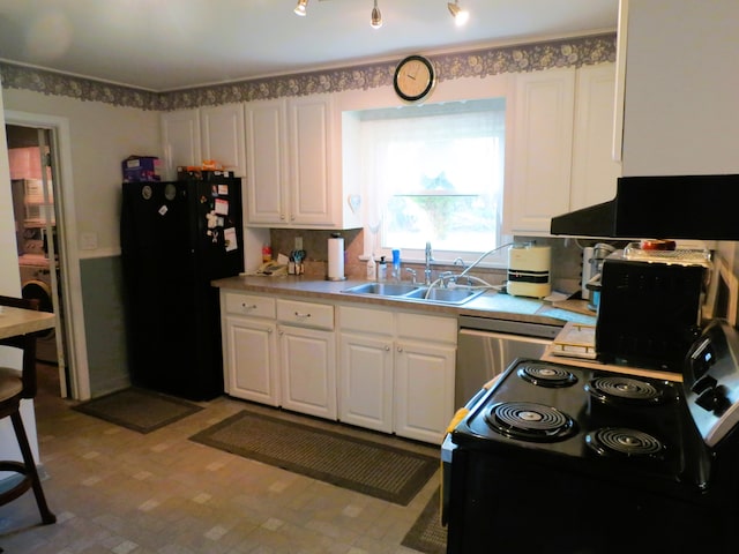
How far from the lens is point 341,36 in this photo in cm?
272

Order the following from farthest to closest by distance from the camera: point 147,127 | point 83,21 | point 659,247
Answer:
point 147,127
point 83,21
point 659,247

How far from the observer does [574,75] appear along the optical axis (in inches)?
104

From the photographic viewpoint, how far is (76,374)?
12.1 ft

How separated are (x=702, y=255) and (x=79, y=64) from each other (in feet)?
11.9

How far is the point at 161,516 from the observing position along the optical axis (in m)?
2.35

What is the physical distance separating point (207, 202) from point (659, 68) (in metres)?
3.18

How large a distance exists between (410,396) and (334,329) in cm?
63

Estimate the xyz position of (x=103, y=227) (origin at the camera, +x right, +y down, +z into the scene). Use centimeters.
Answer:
(-201, -37, 380)

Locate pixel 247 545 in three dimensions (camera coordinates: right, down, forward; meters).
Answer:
(-0.52, 1.15, 2.15)

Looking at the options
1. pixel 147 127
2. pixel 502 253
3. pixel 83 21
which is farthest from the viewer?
pixel 147 127

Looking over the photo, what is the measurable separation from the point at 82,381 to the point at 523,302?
3.17 m

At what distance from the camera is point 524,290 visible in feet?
9.53

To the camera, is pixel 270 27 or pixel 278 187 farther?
pixel 278 187

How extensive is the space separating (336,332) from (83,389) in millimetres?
2041

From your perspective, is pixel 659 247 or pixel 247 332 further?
pixel 247 332

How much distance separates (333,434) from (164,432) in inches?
42.2

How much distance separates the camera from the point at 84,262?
12.1ft

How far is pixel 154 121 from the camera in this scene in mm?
4082

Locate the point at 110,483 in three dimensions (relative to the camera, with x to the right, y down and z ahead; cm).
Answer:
(-135, 107, 262)

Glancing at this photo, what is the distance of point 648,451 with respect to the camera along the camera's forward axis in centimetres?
106

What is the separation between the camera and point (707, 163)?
81 centimetres

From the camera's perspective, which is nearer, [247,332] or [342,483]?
[342,483]
